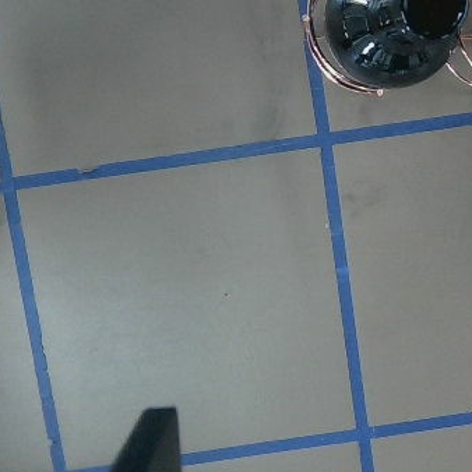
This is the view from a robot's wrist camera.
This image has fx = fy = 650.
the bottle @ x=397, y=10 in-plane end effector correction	18 mm right and 115 mm up
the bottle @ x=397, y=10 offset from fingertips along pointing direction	124 mm
